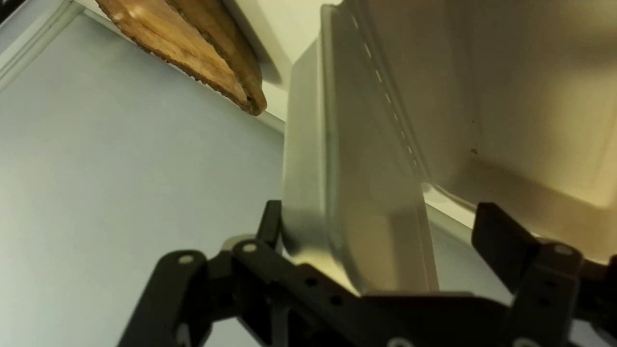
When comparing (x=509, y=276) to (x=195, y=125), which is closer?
(x=509, y=276)

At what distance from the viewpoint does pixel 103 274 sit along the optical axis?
81.8cm

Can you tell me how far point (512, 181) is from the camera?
0.997 feet

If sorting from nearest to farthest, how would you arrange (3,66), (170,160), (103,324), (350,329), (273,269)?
1. (350,329)
2. (273,269)
3. (103,324)
4. (170,160)
5. (3,66)

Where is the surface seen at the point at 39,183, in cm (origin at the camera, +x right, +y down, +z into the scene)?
(-78.4, 2.4, 102.3)

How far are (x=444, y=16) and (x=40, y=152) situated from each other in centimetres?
127.1

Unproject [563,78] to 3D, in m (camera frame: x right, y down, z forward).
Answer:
(0.134, -0.051, 0.189)

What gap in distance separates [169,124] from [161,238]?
0.319 m

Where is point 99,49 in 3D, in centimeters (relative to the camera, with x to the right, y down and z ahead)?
(-74.1, -44.0, 123.7)

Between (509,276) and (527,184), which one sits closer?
(509,276)

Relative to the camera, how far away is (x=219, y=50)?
15.04 inches

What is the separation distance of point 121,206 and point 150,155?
14.5cm

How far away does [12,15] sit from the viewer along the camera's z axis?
1459 millimetres

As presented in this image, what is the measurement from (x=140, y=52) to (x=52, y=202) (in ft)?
1.727

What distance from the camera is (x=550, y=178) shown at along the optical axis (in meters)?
0.273

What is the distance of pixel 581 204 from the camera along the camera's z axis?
0.271 metres

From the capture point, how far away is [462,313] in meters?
0.088

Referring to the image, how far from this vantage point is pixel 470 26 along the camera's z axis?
20.0 centimetres

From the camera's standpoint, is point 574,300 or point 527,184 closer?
point 574,300

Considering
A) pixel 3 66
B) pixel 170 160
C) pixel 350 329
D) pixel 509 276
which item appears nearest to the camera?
pixel 350 329

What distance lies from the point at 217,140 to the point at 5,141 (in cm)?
85.5

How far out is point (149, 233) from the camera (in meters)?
0.823
